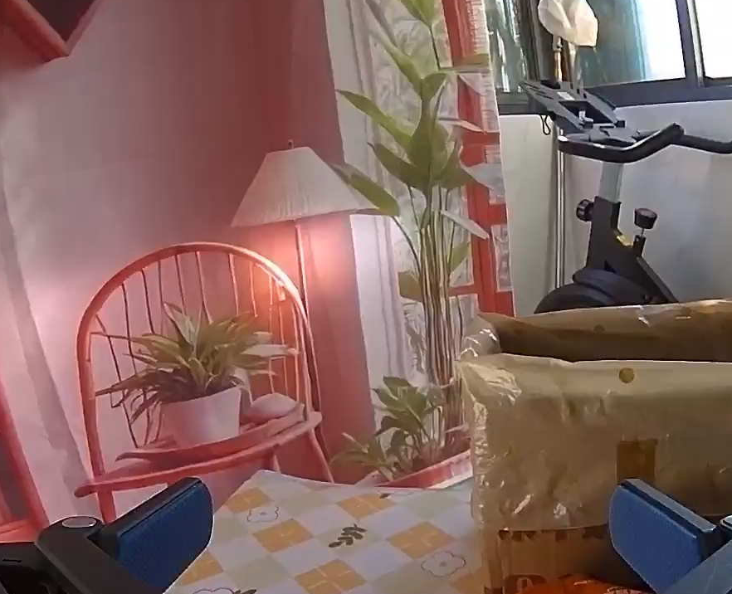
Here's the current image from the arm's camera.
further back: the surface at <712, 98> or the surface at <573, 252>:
The surface at <573, 252>.
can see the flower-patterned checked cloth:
YES.
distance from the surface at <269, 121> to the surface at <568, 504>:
80.2 centimeters.
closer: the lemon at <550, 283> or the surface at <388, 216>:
Not in this picture.
